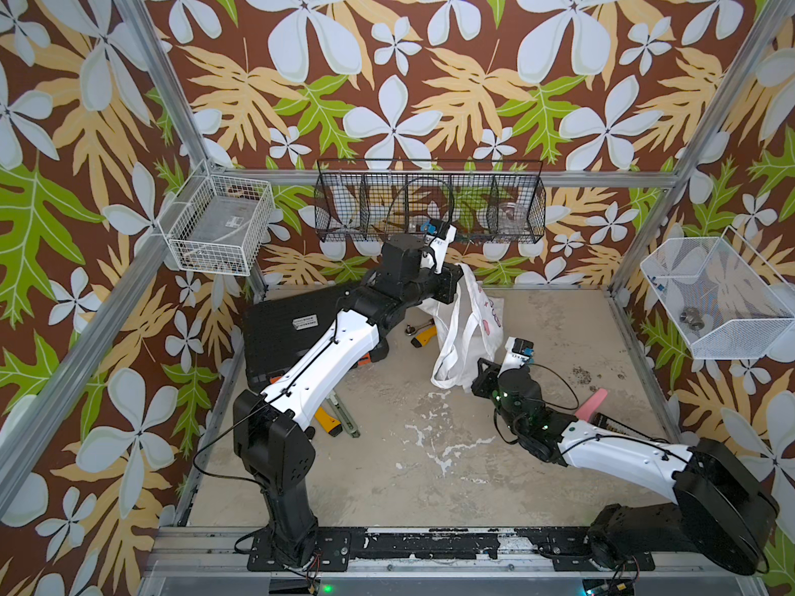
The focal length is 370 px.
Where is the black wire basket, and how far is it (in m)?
(477, 201), 0.993 m
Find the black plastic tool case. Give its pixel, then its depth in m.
(291, 328), 1.038 m
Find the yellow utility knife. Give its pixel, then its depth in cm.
(423, 338), 107.3 cm
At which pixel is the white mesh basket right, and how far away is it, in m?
(719, 295), 0.834 m
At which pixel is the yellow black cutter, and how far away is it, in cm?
(333, 427), 91.0 cm
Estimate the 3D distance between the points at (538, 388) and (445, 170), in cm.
61.6
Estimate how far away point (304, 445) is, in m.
0.479
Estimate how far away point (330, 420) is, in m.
0.924
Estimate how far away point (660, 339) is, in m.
1.053
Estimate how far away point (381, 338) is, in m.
0.578
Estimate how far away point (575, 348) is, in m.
1.081
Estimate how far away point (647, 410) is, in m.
0.963
